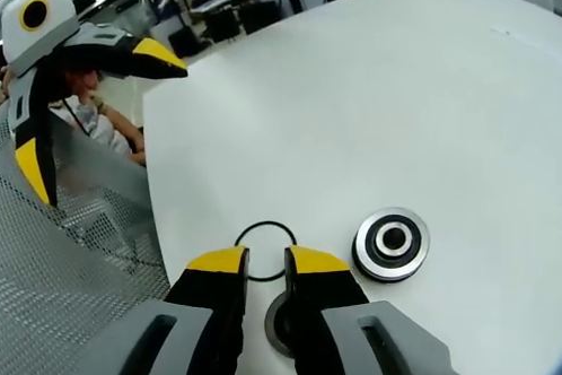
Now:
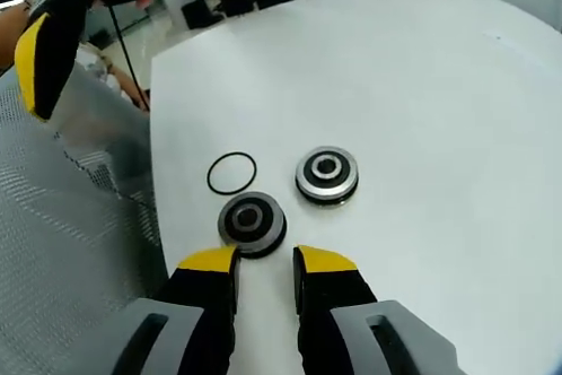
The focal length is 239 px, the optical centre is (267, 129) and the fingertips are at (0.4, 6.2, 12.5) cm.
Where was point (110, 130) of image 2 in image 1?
[105, 182]
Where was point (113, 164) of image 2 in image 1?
[113, 211]
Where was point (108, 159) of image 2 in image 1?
[108, 207]
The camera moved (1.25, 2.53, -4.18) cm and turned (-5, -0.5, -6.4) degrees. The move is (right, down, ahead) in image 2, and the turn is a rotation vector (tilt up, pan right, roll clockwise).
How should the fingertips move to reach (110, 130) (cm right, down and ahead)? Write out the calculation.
Same point in image 1: (105, 182)
Lens distortion: too large to triangulate
Estimated depth: about 23.4 cm
Right of the camera: about -18.2 cm
Down from the camera: about 0.1 cm
Offset = (right, down, depth) - fingertips = (-18.2, 0.1, 23.4) - (0.4, 6.2, 12.5) = (-18.6, -6.1, 10.9) cm
Would the fingertips close on that exact spot? no
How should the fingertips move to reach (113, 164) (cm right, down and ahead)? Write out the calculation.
Same point in image 1: (113, 211)
Lens distortion: too large to triangulate
Estimated depth: about 21.0 cm
Right of the camera: about -16.0 cm
Down from the camera: about 3.6 cm
Offset = (right, down, depth) - fingertips = (-16.0, 3.6, 21.0) - (0.4, 6.2, 12.5) = (-16.4, -2.6, 8.5) cm
Would the fingertips close on that exact spot? no
